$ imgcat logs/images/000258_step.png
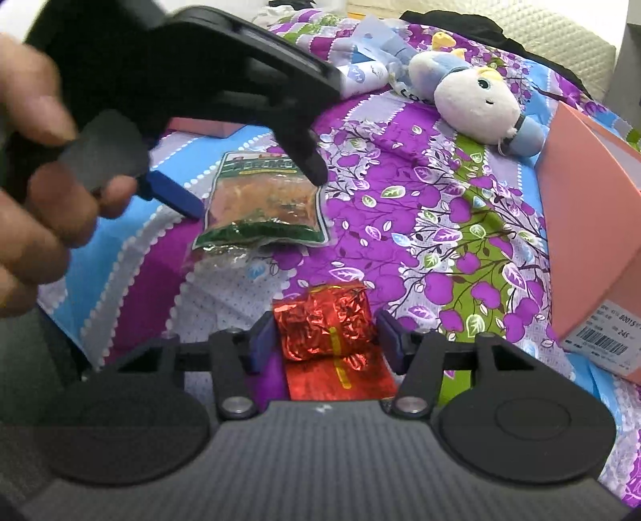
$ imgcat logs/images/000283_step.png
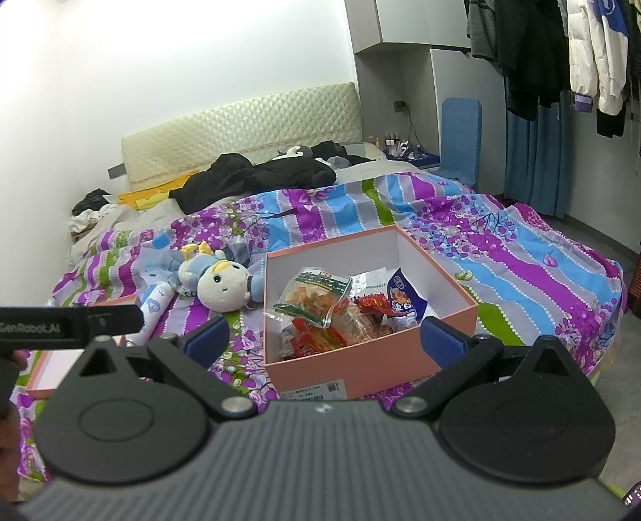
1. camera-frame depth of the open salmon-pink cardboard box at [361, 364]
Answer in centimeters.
approx. 38.0 cm
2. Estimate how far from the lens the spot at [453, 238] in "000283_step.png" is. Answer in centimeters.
approx. 79.1 cm
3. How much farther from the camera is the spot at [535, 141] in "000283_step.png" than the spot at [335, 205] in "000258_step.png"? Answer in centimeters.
151.9 cm
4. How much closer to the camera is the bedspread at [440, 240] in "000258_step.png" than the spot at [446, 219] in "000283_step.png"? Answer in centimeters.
66.0 cm
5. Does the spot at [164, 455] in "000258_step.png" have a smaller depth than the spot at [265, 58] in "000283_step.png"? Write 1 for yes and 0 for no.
1
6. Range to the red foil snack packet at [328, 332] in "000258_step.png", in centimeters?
approx. 13.0 cm
